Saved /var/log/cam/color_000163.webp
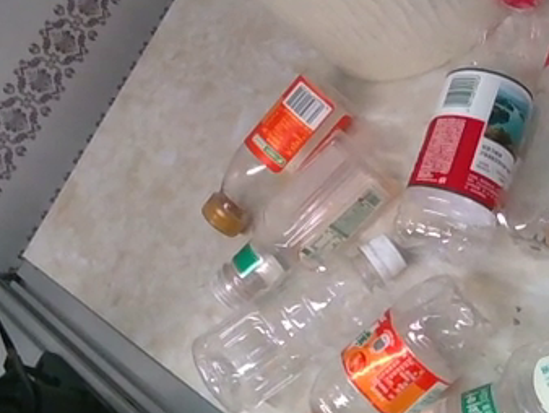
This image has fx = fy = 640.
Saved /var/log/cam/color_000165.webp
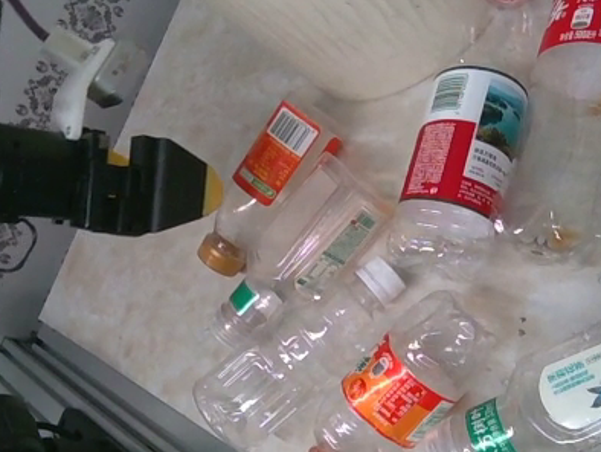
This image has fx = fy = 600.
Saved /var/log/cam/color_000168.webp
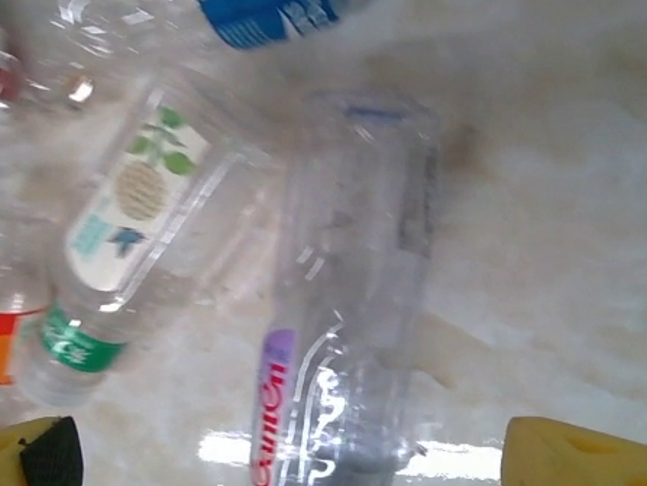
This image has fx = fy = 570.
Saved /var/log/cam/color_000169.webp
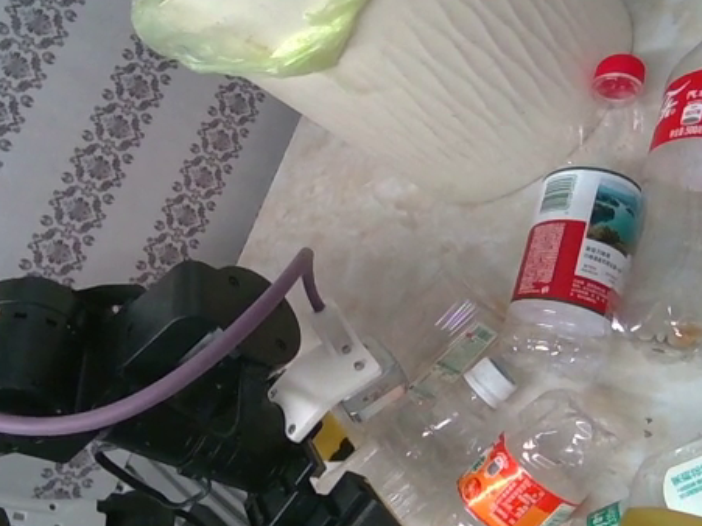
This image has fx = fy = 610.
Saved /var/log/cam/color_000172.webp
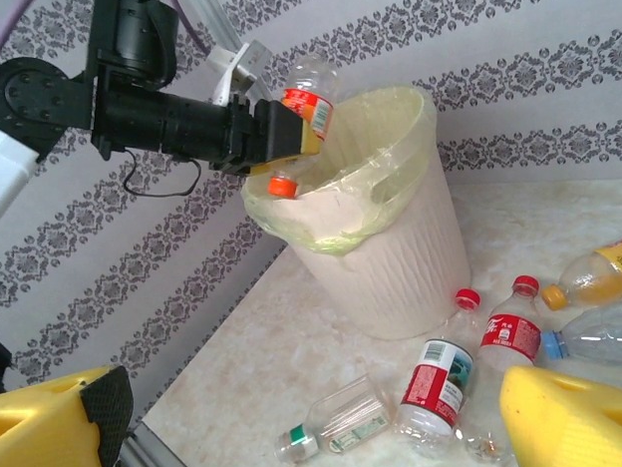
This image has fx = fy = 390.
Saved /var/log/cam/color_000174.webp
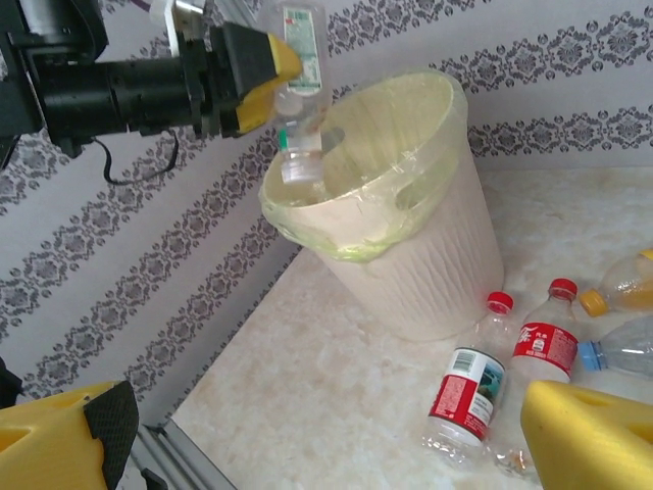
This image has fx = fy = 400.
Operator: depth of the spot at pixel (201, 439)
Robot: The spot at pixel (201, 439) sits about 690mm away.
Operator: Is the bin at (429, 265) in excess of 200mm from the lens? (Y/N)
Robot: Y
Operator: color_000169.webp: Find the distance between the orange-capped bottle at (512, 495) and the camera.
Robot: 342mm from the camera.
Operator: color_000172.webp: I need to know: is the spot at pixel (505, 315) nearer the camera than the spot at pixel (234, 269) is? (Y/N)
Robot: Y
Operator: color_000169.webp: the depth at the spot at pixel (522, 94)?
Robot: The depth is 441mm.
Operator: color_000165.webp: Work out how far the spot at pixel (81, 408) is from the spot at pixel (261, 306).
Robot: Around 290mm, point to point.
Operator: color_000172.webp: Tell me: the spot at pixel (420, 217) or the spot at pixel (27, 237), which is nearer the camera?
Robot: The spot at pixel (420, 217) is nearer.
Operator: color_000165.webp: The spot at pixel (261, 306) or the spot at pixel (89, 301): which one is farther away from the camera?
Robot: That's the spot at pixel (89, 301).
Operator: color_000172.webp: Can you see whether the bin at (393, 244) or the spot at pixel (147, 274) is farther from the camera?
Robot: That's the spot at pixel (147, 274).
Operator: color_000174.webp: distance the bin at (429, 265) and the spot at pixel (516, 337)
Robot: About 167mm.
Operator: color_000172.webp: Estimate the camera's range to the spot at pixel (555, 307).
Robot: 486mm.
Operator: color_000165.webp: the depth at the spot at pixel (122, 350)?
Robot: It's 602mm away.
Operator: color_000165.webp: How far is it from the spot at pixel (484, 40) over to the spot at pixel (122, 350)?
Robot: Around 438mm.
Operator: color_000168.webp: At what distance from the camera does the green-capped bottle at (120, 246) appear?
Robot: 214mm, roughly.
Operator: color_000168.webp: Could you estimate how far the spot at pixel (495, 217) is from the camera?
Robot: Approximately 225mm.
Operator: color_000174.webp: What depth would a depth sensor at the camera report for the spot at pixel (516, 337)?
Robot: I'd say 522mm.
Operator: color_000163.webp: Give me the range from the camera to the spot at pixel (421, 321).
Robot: Depth: 387mm.
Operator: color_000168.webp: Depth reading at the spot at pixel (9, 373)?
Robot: Estimated at 272mm.
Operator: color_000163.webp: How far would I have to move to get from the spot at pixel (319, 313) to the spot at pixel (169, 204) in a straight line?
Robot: ~251mm
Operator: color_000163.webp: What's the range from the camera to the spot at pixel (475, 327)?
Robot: Its depth is about 385mm.
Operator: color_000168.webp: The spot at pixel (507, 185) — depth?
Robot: Close to 224mm.
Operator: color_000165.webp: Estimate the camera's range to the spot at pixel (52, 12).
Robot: The depth is 764mm.
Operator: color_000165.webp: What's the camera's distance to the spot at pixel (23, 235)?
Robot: Depth: 775mm.
